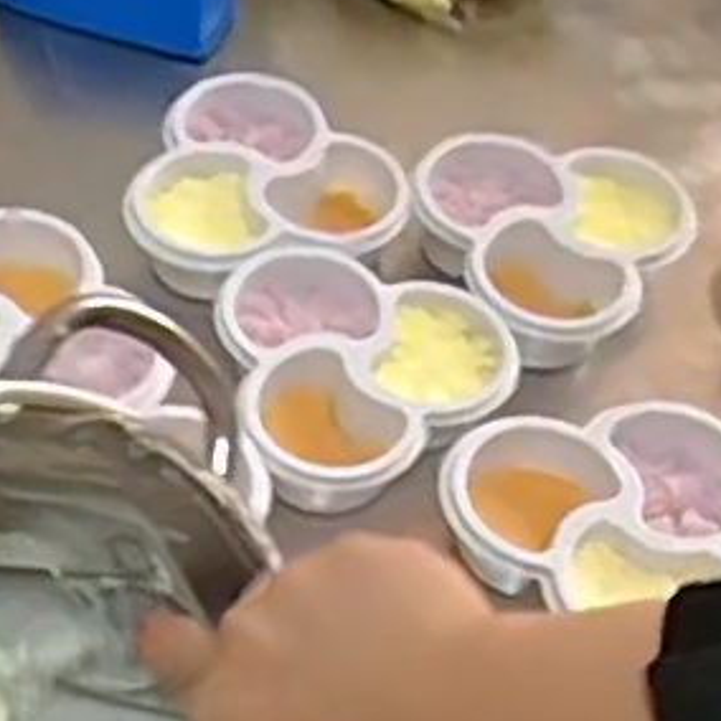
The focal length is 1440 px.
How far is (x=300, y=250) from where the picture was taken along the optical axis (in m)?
0.716

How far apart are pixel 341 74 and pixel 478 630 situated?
0.625m

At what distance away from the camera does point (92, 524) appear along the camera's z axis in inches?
19.07

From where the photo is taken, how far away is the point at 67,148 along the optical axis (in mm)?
838

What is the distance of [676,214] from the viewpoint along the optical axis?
2.512 feet

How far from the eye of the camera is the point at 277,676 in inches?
15.59

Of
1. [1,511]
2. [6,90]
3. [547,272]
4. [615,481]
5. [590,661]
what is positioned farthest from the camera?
[6,90]

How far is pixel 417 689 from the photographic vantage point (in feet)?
1.242

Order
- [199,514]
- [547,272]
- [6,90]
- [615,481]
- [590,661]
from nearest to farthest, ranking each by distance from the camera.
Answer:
[590,661] → [199,514] → [615,481] → [547,272] → [6,90]

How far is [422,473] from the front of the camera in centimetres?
69.0

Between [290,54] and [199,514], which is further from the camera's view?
[290,54]

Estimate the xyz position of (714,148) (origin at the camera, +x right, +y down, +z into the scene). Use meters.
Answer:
(0.209, -0.124, 0.901)

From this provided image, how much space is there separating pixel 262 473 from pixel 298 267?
0.407 ft

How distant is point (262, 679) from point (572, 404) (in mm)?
415

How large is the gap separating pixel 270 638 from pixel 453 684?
5.6cm

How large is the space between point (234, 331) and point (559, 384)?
0.606ft

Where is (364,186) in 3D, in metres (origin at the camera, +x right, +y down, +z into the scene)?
(0.001, -0.092, 0.786)

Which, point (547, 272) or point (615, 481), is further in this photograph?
point (547, 272)

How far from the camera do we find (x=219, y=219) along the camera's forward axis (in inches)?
29.53

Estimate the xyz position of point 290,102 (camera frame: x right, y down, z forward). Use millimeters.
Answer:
(-39, -140, 807)

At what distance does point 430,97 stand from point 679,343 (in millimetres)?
223

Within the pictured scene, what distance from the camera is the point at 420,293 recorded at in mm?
712

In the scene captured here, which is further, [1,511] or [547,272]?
[547,272]
